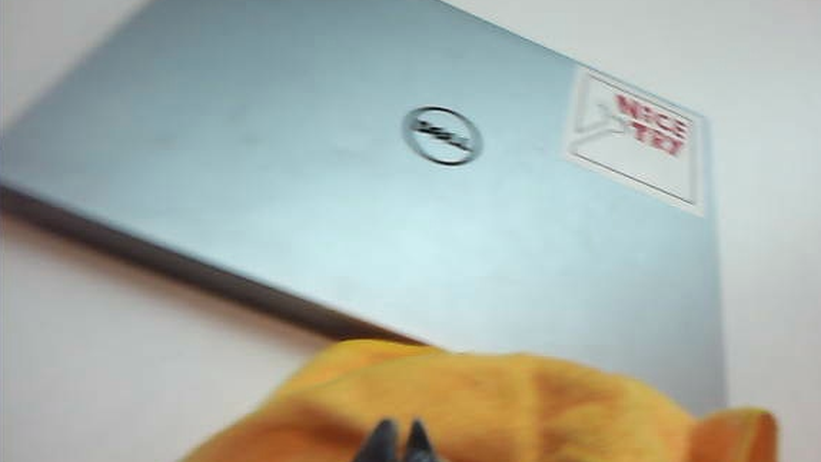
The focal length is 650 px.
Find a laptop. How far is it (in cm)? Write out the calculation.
Location: (303, 138)
Endpoints: (93, 50), (718, 290)
Size in pixels = √((718 − 93)² + (290 − 50)²) = 669 px
Actual size ≈ 31.7 cm
Distance = focal length × actual size / size in pixels = 650 × 31.7 / 669 = 30.8 cm
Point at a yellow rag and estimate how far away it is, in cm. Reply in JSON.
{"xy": [555, 442], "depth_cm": 19.7}
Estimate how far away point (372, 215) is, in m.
0.29
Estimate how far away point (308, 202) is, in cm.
27.9
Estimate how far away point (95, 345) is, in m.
0.24
